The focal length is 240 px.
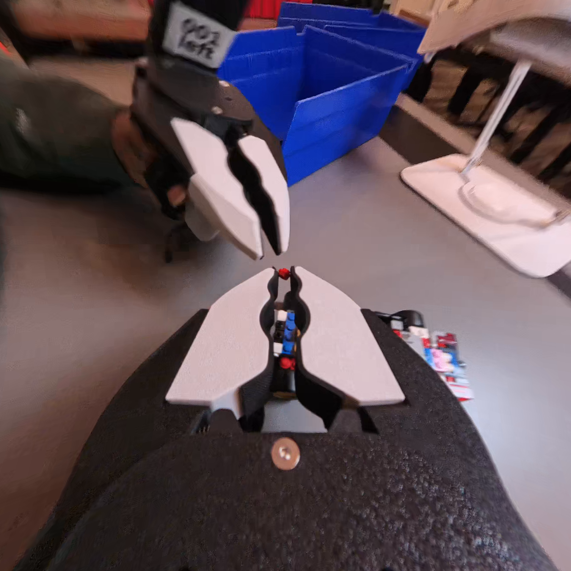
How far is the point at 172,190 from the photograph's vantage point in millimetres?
145

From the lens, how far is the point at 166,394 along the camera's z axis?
0.065m

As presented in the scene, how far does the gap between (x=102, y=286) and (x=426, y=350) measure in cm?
26.8

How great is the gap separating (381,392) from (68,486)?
7.3 cm

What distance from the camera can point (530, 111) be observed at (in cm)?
220.4

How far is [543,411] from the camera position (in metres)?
0.187

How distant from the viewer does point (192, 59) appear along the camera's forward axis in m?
0.165

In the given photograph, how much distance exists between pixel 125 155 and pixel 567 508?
0.391 m

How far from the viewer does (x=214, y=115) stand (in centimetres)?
15.6

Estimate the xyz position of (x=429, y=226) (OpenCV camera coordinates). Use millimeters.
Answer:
(181, -74, 301)

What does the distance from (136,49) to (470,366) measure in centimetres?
83.5

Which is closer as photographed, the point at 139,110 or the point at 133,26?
the point at 139,110

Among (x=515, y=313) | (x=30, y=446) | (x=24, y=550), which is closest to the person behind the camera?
(x=24, y=550)

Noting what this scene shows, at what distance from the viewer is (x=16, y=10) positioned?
427 millimetres

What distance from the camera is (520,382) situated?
7.81 inches

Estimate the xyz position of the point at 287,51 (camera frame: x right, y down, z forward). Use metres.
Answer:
(0.004, -0.400, 0.409)

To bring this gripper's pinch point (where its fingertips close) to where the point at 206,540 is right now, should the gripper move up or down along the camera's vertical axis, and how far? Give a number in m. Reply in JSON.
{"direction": "down", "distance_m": 0.050}

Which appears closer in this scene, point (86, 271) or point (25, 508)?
point (25, 508)

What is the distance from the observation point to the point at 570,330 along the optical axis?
0.234 metres

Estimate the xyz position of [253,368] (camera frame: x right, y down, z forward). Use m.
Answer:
(-0.010, 0.025, 0.072)

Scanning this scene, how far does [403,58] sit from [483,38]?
127 mm

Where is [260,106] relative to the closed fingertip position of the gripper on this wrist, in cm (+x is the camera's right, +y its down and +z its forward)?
(-4.4, -31.1, 28.4)

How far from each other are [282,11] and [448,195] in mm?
586

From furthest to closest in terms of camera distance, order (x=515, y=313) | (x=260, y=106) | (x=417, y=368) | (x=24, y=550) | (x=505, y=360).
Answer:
(x=260, y=106) → (x=515, y=313) → (x=505, y=360) → (x=24, y=550) → (x=417, y=368)

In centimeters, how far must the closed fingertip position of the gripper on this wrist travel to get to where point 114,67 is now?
66.2

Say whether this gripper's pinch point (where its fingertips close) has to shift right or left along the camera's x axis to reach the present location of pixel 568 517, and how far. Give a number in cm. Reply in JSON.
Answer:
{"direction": "right", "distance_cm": 17.8}
